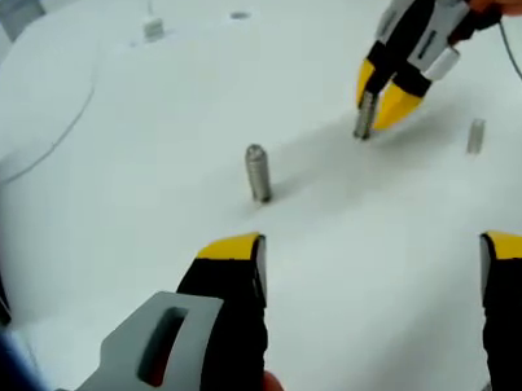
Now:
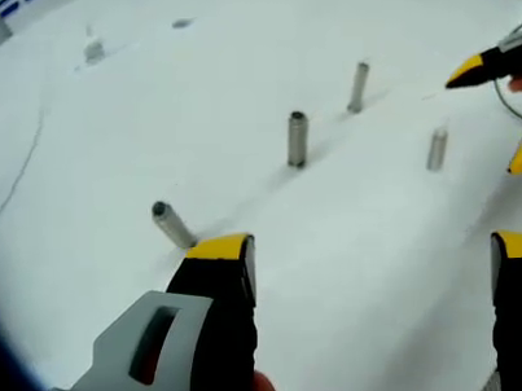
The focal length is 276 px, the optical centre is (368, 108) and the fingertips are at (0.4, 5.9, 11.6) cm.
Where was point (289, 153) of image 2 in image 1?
[355, 125]
